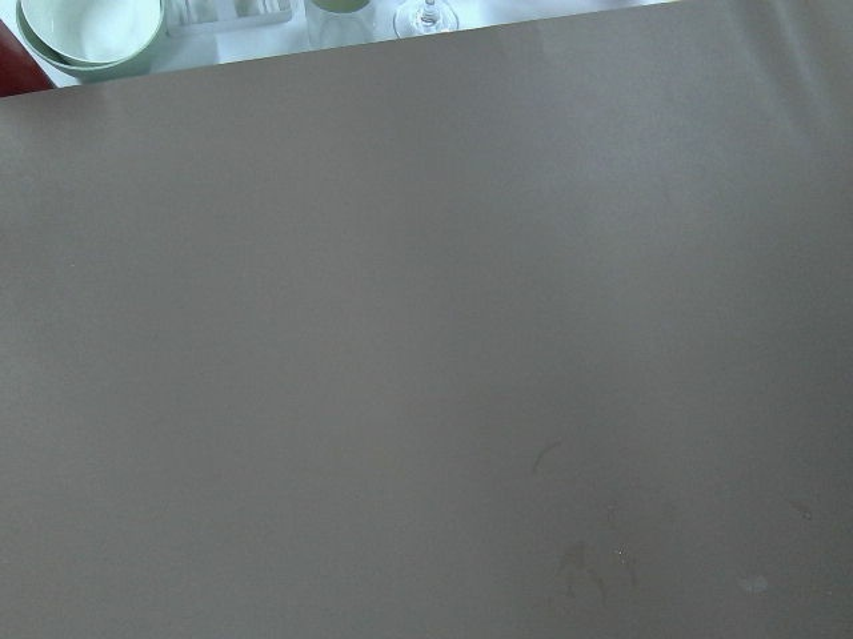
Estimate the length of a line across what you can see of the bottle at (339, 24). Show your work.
True span ≈ 6.6 cm
Endpoints: (307, 24), (375, 24)
Apparent span = 375 - 307 = 68 px
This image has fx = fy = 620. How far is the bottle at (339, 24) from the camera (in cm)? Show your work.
Depth = focal length * true span / apparent span = 620 * 6.6 / 68 = 60.2 cm
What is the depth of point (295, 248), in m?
0.50
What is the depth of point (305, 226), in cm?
50.9
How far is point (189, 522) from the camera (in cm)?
44.9
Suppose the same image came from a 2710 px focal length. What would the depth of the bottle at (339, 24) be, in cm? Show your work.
Depth = focal length * true span / apparent span = 2710 * 6.6 / 68 = 263.0 cm
